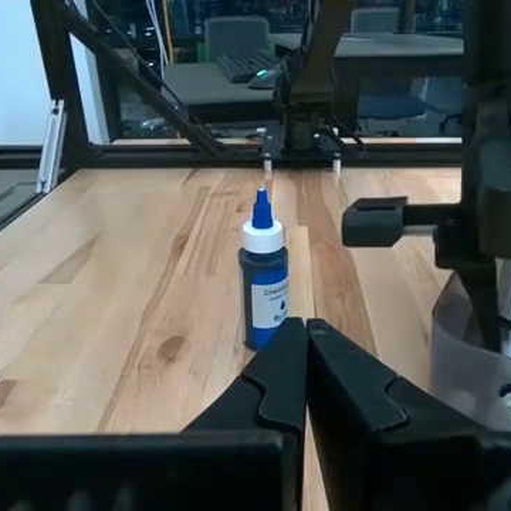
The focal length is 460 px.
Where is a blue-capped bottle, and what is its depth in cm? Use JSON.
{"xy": [261, 256], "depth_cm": 30.4}
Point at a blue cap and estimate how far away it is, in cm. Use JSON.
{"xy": [261, 220], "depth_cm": 30.2}
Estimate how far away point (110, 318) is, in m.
0.38
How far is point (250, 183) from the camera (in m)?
0.67
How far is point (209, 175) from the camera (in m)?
0.71
